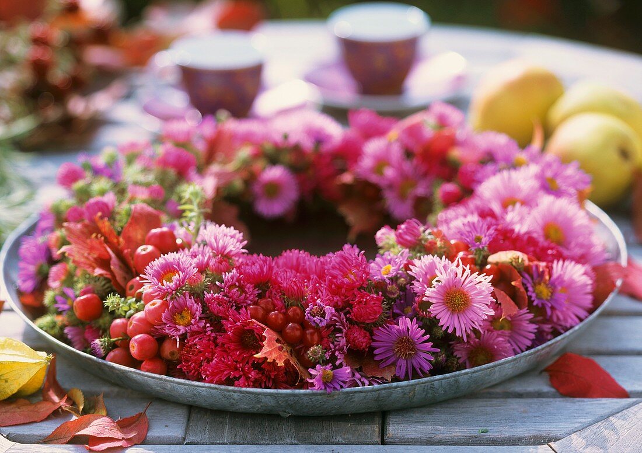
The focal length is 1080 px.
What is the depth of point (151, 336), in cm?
59.3
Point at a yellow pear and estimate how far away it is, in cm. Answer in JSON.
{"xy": [514, 99], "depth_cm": 89.8}
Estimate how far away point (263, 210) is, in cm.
76.1
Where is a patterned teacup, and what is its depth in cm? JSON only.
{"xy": [219, 70], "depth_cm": 89.3}
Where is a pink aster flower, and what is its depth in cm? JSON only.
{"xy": [460, 299], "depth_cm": 58.0}
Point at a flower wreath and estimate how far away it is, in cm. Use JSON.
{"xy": [302, 305], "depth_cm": 58.8}
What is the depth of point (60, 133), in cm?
96.8
